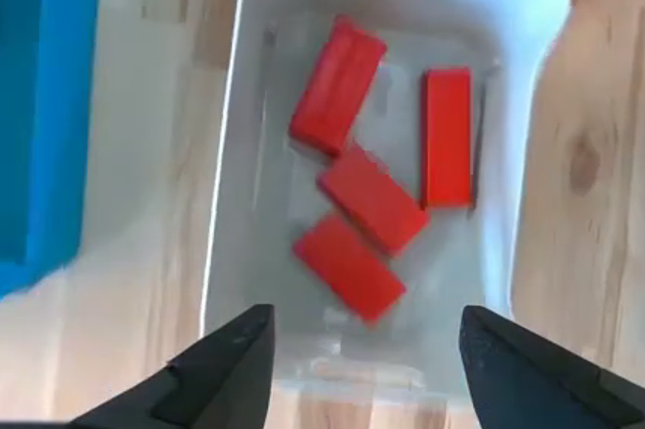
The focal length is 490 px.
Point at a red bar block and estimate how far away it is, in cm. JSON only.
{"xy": [356, 182], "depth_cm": 26.1}
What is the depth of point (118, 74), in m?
0.269
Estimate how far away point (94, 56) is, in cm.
26.8
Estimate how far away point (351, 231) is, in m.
0.274
